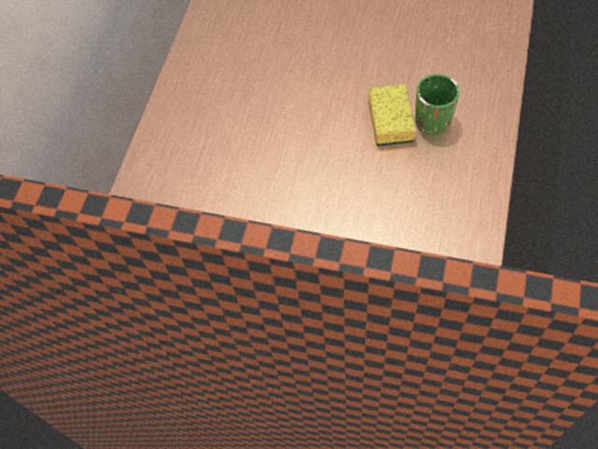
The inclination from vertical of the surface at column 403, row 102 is 89°.
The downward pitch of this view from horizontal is 61°.
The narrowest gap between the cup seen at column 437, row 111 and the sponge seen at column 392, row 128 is 0.5 cm.
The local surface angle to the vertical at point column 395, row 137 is 1°.
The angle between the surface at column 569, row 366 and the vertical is 0°.
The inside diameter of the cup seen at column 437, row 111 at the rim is 5.5 cm.
